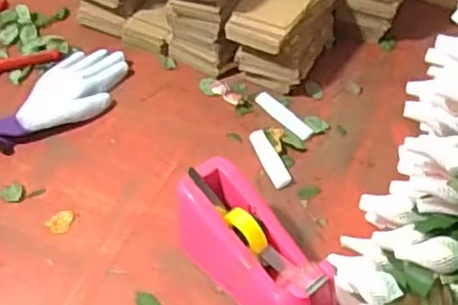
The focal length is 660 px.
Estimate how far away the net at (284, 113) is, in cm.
87.0
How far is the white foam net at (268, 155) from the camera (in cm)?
82.5
